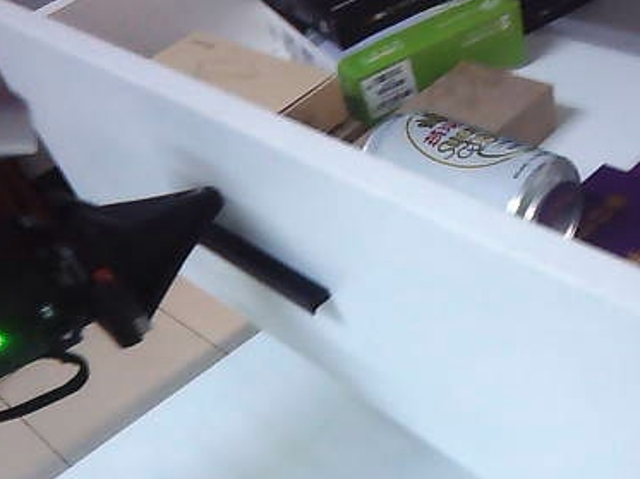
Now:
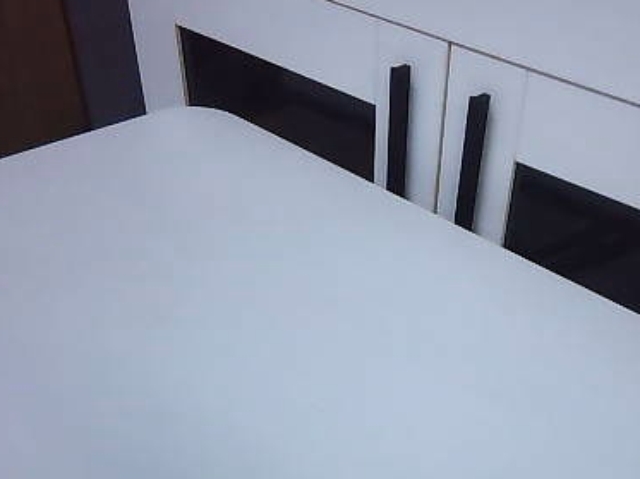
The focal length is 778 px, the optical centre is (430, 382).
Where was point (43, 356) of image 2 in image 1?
out of view
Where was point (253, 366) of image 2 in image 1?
out of view
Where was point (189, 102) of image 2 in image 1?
hidden
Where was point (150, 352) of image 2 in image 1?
out of view
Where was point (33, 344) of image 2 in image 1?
out of view
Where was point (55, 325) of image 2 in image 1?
out of view
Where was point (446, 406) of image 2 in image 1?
out of view
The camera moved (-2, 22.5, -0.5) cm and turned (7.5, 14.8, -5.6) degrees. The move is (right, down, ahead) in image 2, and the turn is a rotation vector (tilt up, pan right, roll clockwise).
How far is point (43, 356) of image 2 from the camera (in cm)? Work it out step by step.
Same point in image 1: out of view, so can't triangulate
Depth by eye: about 45.6 cm
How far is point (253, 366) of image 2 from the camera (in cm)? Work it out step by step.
Same point in image 1: out of view, so can't triangulate
Depth by eye: about 46.5 cm
